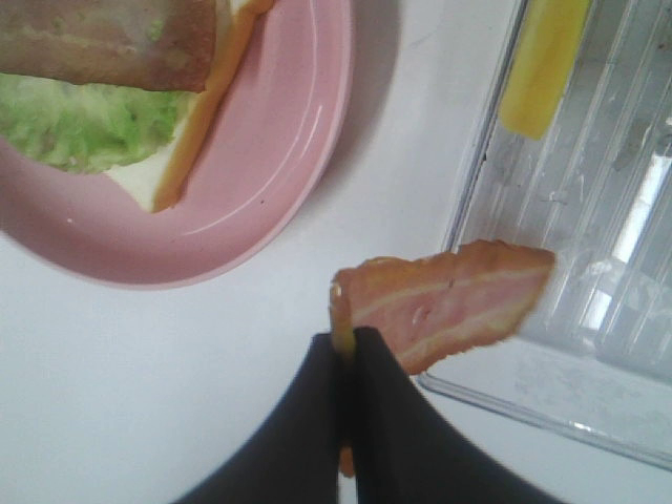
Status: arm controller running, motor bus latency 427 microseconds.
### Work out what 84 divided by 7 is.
84 divided by 7 is 12.

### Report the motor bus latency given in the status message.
427 microseconds.

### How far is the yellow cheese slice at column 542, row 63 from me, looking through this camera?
Roughly 12.3 cm.

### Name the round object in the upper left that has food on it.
It is a pink plate.

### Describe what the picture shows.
A dark gripper holds a strip of bacon over a white surface, between a partly built sandwich on a pink plate and a clear tray with a yellow item in it.

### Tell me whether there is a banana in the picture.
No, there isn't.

